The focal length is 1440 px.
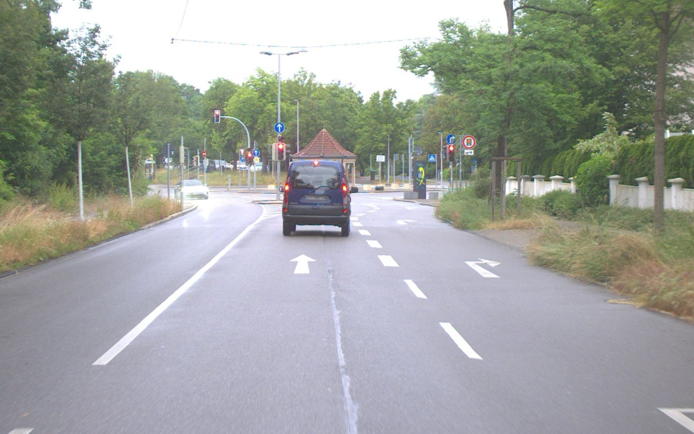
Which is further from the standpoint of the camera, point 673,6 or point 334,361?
point 673,6

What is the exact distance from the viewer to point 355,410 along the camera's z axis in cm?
975

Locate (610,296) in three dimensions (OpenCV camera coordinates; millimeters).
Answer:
(3735, 1119, 20411)

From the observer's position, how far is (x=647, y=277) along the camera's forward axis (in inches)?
770

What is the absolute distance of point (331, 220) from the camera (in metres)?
33.8

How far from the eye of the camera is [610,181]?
1822 inches

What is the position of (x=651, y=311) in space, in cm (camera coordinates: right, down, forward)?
(373, 115, 1769)

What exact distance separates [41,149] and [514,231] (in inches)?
874

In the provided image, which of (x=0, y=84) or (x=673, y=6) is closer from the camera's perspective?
(x=673, y=6)

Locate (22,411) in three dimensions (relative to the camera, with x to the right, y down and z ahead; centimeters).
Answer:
(-219, 130, 969)

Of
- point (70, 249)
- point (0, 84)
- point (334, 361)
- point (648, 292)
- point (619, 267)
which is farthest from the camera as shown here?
point (70, 249)

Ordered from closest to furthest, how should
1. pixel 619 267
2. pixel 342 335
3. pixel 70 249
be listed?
pixel 342 335 < pixel 619 267 < pixel 70 249

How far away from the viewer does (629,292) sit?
64.1 ft

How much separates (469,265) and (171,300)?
897 cm

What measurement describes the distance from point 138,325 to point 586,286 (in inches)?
332

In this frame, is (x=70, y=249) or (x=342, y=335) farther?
(x=70, y=249)

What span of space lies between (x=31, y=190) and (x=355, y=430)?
45269mm

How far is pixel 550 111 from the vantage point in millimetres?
42054

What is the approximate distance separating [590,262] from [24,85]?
10054 millimetres

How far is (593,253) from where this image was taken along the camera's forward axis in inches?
949

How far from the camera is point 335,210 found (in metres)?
33.9

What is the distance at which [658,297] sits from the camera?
58.0 ft

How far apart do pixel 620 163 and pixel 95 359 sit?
120ft
